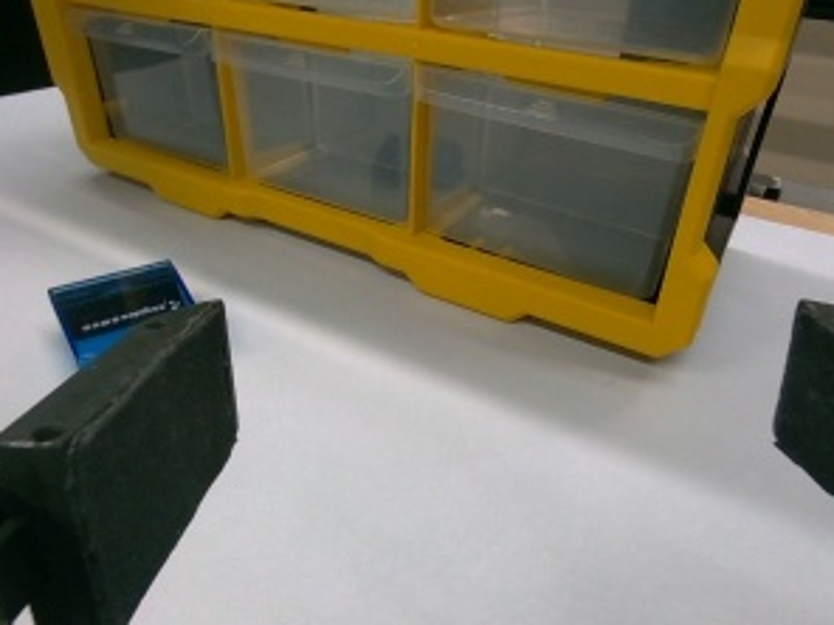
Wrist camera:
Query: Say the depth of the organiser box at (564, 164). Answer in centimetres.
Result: About 25.3 centimetres.
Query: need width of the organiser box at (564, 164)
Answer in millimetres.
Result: About 109 millimetres.
